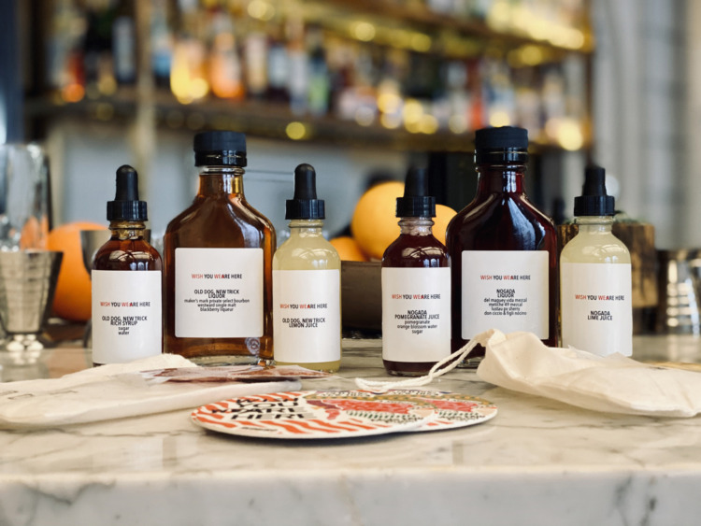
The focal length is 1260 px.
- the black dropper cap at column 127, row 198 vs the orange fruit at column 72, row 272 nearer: black dropper cap
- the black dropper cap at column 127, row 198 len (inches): 1.3
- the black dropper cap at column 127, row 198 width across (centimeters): 2.2
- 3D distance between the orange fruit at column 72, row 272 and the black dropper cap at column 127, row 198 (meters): 0.239
